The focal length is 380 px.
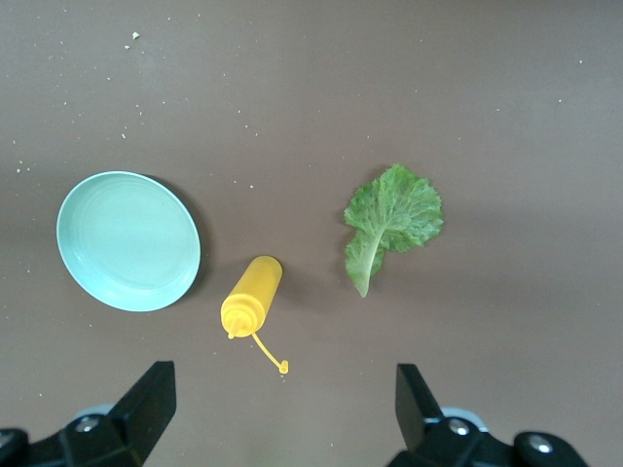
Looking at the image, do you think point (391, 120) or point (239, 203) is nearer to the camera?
point (391, 120)

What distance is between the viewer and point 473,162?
0.472 metres

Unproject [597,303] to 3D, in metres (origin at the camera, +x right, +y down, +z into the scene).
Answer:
(0.389, 0.093, 0.512)

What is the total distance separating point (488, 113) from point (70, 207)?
0.549m

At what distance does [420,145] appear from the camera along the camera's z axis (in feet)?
1.545

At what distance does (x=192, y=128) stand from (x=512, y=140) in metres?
0.402

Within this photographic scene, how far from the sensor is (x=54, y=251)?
0.542 m

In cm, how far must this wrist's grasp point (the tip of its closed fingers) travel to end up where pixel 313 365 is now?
42.7

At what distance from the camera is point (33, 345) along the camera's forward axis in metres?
0.589

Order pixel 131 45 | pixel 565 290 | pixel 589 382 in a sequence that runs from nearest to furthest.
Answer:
pixel 131 45
pixel 565 290
pixel 589 382

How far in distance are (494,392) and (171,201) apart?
1.780 feet

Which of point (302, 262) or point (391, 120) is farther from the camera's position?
point (302, 262)

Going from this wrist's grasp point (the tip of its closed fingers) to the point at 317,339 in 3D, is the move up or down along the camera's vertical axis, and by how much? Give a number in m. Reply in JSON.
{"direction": "down", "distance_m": 0.093}

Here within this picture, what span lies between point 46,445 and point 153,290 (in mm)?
463

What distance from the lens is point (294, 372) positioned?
0.574 meters

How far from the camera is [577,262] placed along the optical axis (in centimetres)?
49.9

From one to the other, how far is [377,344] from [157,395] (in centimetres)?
45.7

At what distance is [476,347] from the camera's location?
54.3 cm

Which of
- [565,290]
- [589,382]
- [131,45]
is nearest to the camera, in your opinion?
[131,45]

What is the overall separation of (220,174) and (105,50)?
204mm

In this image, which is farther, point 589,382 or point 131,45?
point 589,382

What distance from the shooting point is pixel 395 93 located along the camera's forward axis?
1.494 feet

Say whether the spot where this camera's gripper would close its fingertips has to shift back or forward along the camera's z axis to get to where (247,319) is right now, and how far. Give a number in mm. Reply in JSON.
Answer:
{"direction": "forward", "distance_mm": 218}

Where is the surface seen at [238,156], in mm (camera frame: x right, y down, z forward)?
(-98, -102, 487)

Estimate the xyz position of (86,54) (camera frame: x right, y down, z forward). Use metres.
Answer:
(-0.283, -0.224, 0.463)

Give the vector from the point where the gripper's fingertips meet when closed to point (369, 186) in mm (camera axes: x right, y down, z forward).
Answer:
(82, -123, 322)

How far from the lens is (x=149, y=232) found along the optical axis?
0.519 meters
